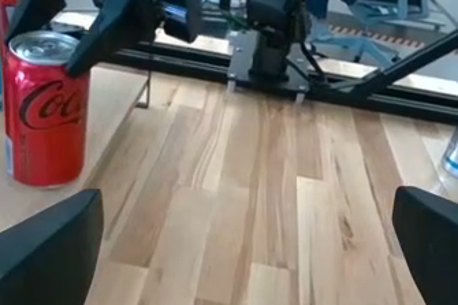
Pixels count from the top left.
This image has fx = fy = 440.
Q1. How far should the hand move laterally to line up with the red cola can at (4, 0)? In millimetres, please. Roughly is fine. Count right as positive.
A1. -226

Q2. How much does the wrist need to advance for the fingertips to be even with the red cola can at (4, 0)? In millimetres, please. Roughly is fine.
A2. 377

